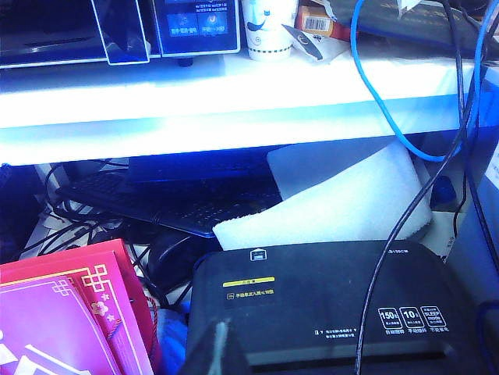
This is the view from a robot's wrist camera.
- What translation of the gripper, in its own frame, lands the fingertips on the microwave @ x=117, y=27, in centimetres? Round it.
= 11 left, 4 up, 27 forward
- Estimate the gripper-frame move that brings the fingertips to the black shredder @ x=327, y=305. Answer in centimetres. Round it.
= 9 right, 25 down, 22 forward
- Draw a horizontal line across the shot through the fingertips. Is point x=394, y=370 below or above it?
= Below
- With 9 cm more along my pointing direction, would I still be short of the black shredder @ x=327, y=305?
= Yes
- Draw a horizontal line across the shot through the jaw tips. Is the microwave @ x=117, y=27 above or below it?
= Above
